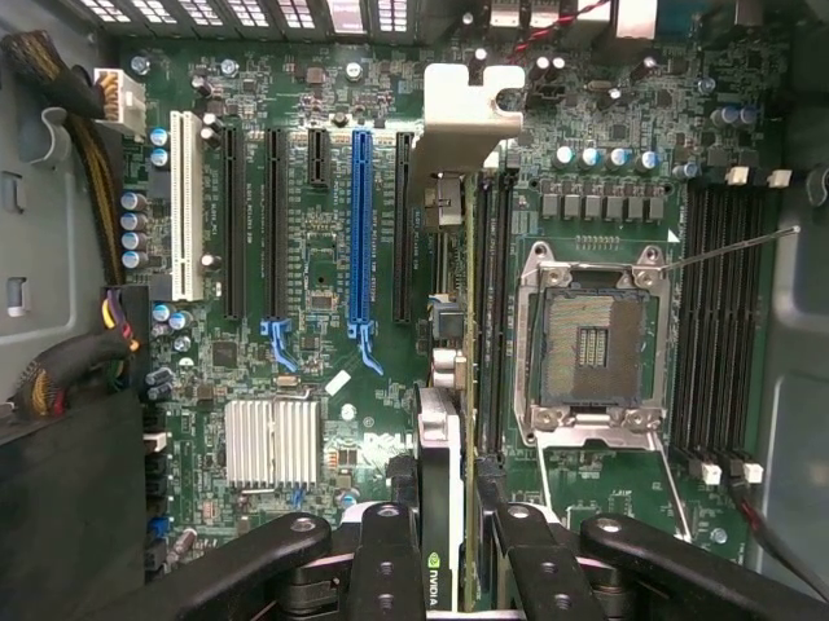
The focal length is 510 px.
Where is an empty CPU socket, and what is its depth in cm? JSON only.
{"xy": [593, 338], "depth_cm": 25.4}
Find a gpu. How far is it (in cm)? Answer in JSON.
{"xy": [442, 446], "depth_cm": 13.4}
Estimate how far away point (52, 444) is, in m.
0.17
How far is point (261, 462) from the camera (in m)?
0.25
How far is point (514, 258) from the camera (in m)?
0.25
